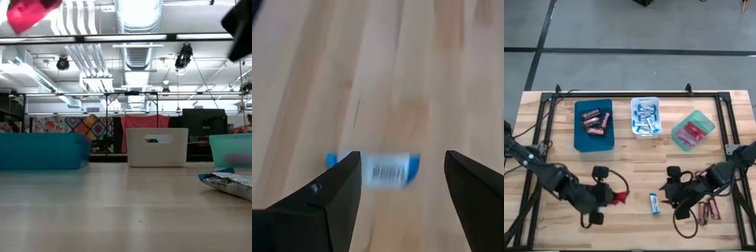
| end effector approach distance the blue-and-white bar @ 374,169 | 91 mm |
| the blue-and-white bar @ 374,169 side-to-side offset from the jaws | 24 mm left |
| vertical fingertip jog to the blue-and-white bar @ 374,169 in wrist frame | 58 mm down |
